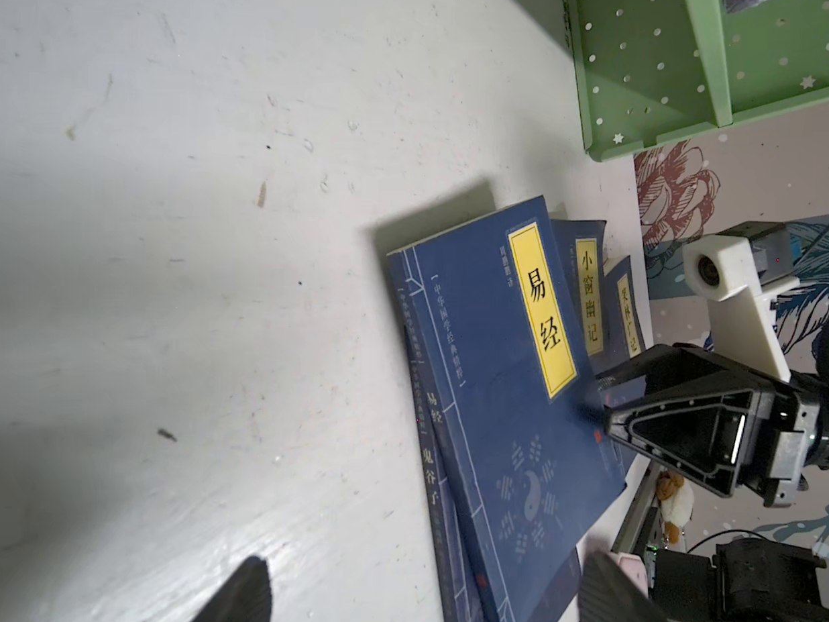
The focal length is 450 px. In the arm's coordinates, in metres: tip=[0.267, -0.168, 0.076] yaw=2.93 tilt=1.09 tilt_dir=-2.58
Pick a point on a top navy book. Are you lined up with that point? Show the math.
Top navy book: at (506, 400)
Spot straight below the gripper: (236, 531)
Error right in the picture ≈ 0.130 m
Error up in the picture ≈ 0.037 m
Picture right, in the arm's axes = (cos(yaw), sin(yaw)) = (cos(2.93), sin(2.93)) = (-0.978, 0.210)
Picture up, in the arm's axes = (-sin(yaw), cos(yaw)) = (-0.210, -0.978)
Move = error right × picture right + error up × picture up = 0.130 × (-0.978, 0.210) + 0.037 × (-0.210, -0.978) = (-0.135, -0.009) m
Target = tip + move = (0.267, -0.168) + (-0.135, -0.009) = (0.132, -0.177) m
Length of the move = √((-0.135)² + (-0.009)²) = 0.135 m
Lined up (within 0.02 m)? 0.135 ≥ 0.02, so no
